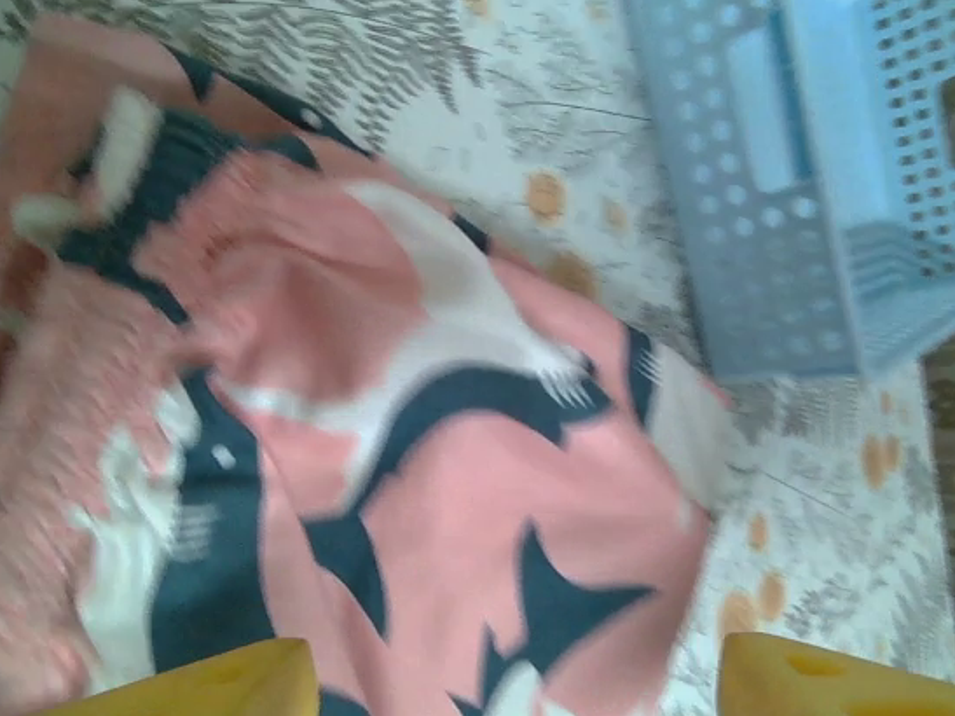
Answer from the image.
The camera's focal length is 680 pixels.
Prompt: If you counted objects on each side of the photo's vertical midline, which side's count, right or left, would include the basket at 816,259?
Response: right

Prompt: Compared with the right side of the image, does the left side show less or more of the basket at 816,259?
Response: less

